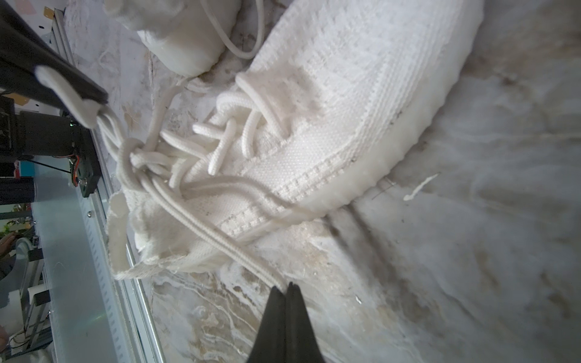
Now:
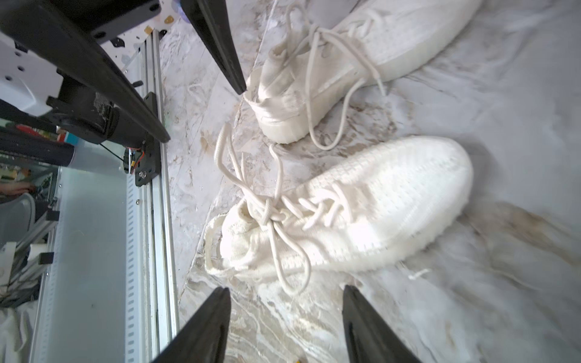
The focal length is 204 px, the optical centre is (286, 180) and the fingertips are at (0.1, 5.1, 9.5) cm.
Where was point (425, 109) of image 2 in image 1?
out of view
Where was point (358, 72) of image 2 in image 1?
out of view
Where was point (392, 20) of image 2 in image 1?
out of view
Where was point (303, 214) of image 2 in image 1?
[207, 149]
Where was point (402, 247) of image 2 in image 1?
[380, 150]
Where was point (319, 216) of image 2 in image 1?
[229, 143]
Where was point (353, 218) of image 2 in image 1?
[287, 129]
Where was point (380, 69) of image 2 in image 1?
out of view
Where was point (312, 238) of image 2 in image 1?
[241, 183]
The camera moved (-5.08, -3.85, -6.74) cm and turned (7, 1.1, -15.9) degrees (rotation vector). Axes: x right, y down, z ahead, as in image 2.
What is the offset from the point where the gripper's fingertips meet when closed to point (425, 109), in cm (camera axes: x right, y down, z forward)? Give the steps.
In image 1: out of view, so can't triangulate
Depth: about 18.9 cm
Right of the camera: about 12.9 cm
Down from the camera: about -6.1 cm
From the fingertips = (right, down, depth) - fingertips = (12.9, -6.1, 18.9) - (0.1, 5.1, 9.5) = (12.8, -11.2, 9.4) cm
If I closed now, would that point be between the fingertips? no
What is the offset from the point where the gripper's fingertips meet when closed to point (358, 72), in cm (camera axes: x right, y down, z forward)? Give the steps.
In image 1: out of view, so can't triangulate
Depth: about 19.1 cm
Right of the camera: about 6.8 cm
Down from the camera: about -9.4 cm
From the fingertips = (right, down, depth) - fingertips = (6.8, -9.4, 19.1) - (0.1, 5.1, 9.5) = (6.7, -14.5, 9.6) cm
If I closed now, would that point be between the fingertips? no
